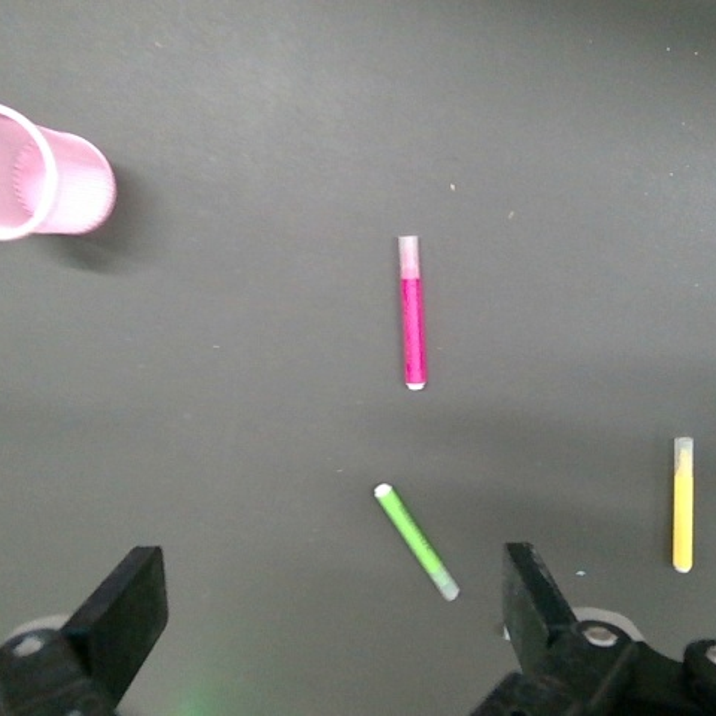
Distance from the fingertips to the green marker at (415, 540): 39.1 cm.
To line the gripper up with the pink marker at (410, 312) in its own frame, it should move 4.2 cm to the right and 7.7 cm up.
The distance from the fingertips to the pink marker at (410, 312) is 35.2 cm.
